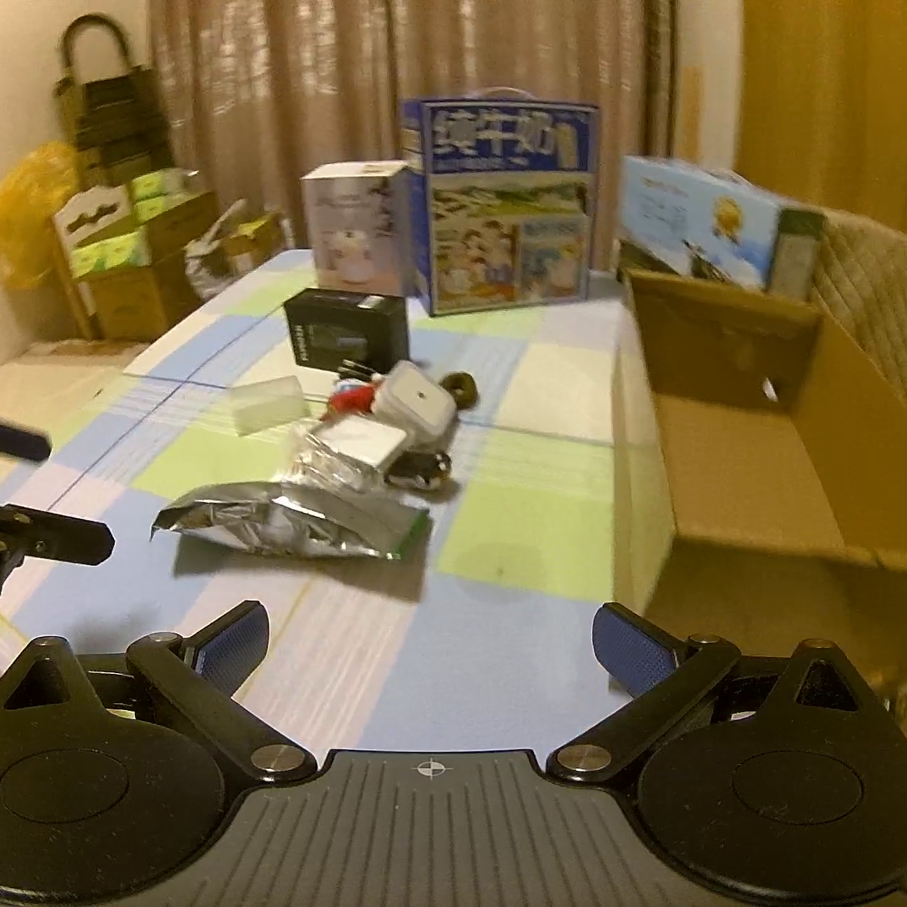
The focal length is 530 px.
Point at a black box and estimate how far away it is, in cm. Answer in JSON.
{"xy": [348, 334], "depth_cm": 51.0}
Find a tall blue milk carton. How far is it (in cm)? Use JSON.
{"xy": [505, 209], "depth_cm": 56.1}
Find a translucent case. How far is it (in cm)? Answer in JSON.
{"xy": [267, 404], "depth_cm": 47.8}
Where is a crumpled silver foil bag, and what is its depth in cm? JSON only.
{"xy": [292, 523], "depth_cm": 32.6}
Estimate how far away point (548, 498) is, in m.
0.394
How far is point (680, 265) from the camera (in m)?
0.596
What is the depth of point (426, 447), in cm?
44.8
